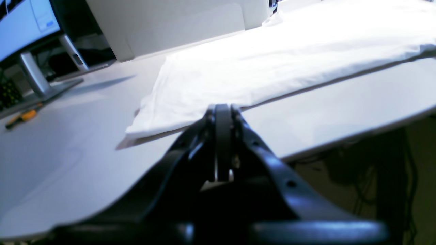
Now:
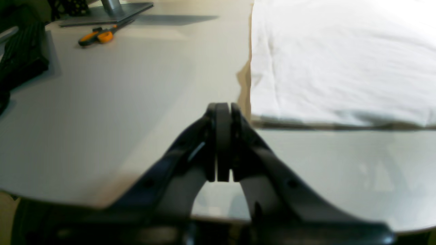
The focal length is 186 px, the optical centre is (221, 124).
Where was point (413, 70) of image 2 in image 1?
[253, 73]
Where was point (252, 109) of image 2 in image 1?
[127, 130]
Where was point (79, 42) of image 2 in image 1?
[6, 126]
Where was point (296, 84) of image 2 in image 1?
[170, 104]
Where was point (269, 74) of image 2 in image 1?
[153, 103]
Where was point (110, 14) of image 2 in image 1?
[40, 96]
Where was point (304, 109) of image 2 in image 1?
[168, 119]
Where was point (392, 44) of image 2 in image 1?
[247, 60]
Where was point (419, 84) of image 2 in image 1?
[253, 80]
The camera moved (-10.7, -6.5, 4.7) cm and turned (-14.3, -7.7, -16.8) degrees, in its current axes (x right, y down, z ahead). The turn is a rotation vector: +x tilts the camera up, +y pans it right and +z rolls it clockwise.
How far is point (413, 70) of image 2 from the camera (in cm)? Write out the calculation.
In image 1: (253, 73)
Lens distortion: small
Without the rotation = (253, 73) rotated by (14.3, 7.7, 16.8) degrees = (307, 33)
Parallax in x = 307 - 413 = -106 px
Pixels from centre = 307 - 221 = 86 px
Depth = (focal length * move right - pixels from centre * move ahead) / parallax = (186 * (-10.7) - 86 * 4.7) / (-106) = (-1990.2 - 404.2) / (-106) = -2394.4 / (-106) = 22.6 cm
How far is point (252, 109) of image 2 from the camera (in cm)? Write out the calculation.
In image 1: (127, 130)
Lens distortion: small
Without the rotation = (127, 130) rotated by (14.3, 7.7, 16.8) degrees = (162, 61)
Parallax in x = 162 - 252 = -90 px
Pixels from centre = 162 - 221 = -59 px
Depth = (focal length * move right - pixels from centre * move ahead) / parallax = (186 * (-10.7) - (-59) * 4.7) / (-90) = (-1990.2 - (-277.3)) / (-90) = -1712.9 / (-90) = 19.0 cm
